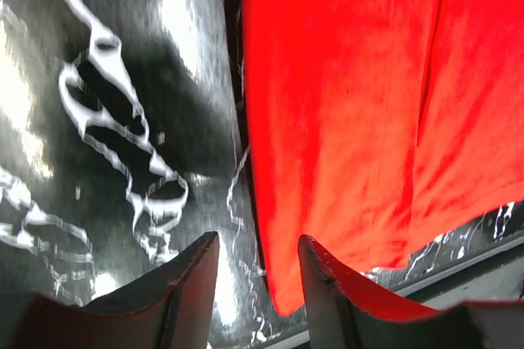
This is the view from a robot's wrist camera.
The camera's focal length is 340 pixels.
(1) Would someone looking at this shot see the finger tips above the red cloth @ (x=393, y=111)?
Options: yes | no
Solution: no
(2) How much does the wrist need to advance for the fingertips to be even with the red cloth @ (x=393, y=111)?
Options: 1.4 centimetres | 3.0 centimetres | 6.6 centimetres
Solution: 6.6 centimetres
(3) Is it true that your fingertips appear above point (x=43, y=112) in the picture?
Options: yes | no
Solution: no
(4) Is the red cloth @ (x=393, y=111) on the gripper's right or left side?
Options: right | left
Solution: right
